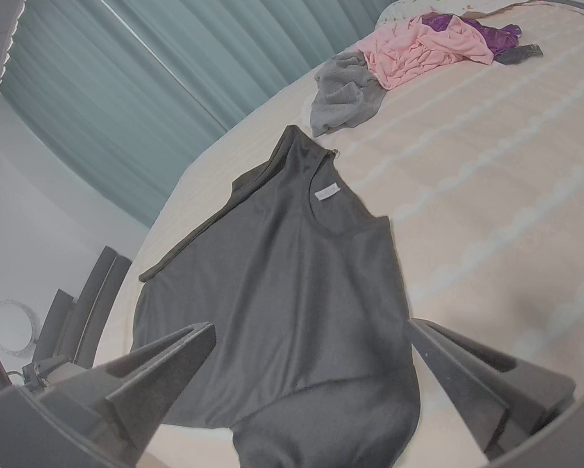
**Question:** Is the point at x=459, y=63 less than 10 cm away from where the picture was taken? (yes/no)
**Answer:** no

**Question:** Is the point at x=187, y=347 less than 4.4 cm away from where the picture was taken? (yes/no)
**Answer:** no

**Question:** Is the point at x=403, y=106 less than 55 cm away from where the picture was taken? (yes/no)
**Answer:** yes

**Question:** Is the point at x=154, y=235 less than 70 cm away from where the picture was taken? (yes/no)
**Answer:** no

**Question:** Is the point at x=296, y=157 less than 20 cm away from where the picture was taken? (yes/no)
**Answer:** no

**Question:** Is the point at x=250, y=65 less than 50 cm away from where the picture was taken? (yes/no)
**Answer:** no

